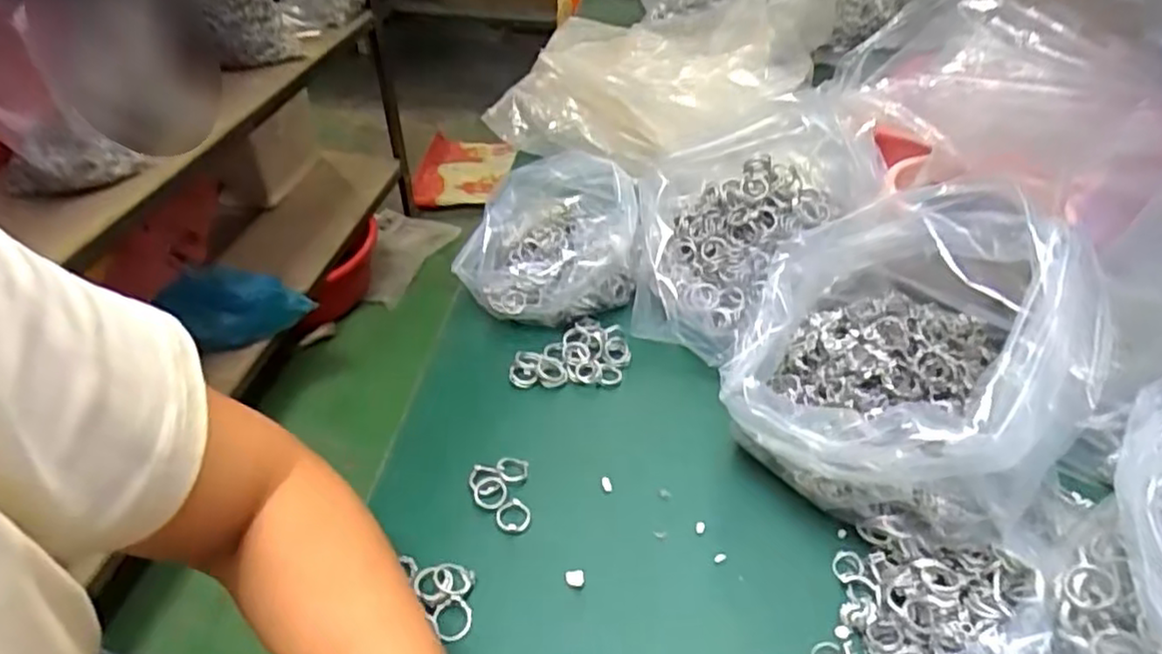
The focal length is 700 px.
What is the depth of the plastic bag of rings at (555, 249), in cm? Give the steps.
Edges: (451, 265), (633, 265)
Physical size ≈ 15.3 cm
Size in pixels = 633 - 451 = 182 px
Depth = focal length · physical size / size in pixels = 700 · 15.3 / 182 = 58.8 cm
